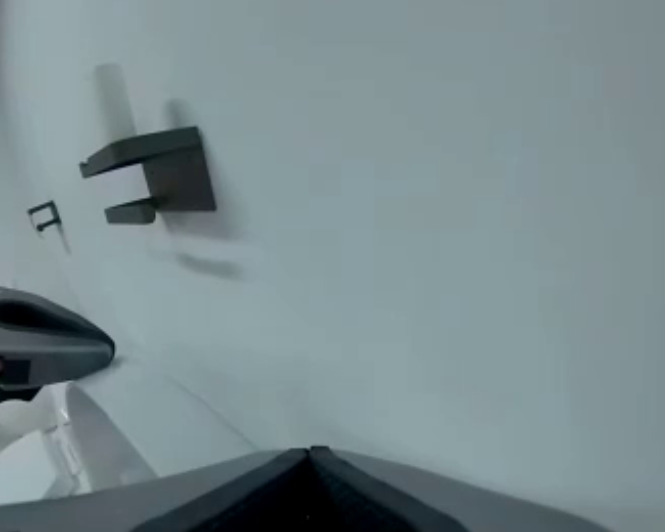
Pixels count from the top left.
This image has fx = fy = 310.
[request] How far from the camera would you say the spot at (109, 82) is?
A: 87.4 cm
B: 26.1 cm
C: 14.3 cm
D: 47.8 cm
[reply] B
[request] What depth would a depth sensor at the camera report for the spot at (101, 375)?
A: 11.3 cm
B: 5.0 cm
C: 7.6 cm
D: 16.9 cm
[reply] D
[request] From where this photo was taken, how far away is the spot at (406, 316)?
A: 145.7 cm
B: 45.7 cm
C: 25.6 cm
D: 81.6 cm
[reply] C
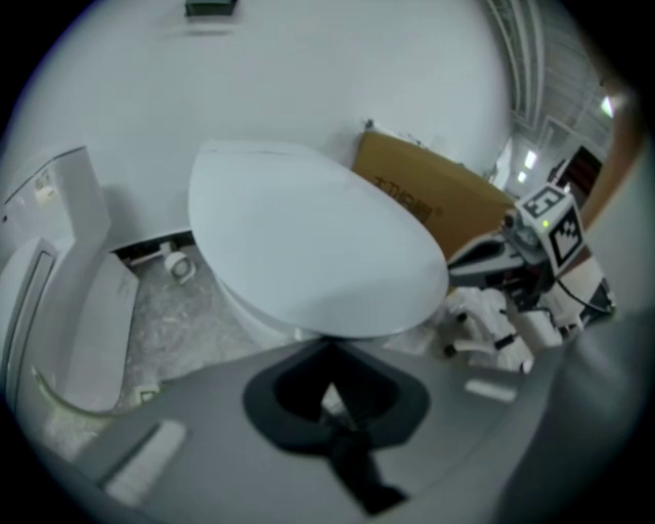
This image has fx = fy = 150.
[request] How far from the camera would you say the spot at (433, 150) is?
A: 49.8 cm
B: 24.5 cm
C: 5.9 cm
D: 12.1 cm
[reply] A
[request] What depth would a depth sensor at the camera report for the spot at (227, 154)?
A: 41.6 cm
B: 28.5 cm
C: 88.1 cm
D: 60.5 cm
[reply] B
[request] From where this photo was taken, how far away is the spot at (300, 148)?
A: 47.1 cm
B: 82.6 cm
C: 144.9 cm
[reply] A
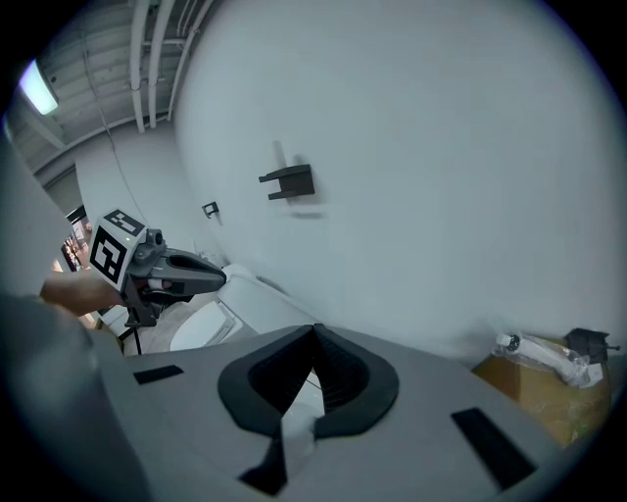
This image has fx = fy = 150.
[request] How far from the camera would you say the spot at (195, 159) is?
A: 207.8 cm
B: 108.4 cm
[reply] B
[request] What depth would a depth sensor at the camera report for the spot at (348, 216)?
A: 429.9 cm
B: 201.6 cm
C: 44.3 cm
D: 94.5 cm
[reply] C
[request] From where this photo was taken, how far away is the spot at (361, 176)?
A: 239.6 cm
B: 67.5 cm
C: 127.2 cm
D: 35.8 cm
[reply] D
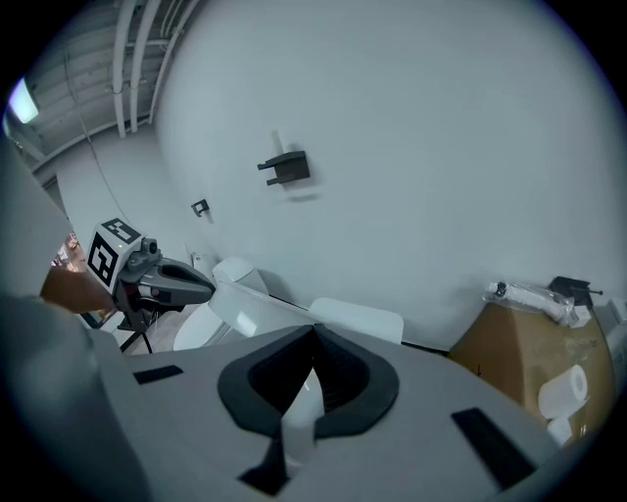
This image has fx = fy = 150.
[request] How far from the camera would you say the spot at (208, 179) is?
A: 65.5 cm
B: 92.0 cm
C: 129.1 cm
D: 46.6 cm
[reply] B
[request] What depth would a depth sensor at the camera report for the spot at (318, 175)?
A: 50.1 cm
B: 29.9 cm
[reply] A
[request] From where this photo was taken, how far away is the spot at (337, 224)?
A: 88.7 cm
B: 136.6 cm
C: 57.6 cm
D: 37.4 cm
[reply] C
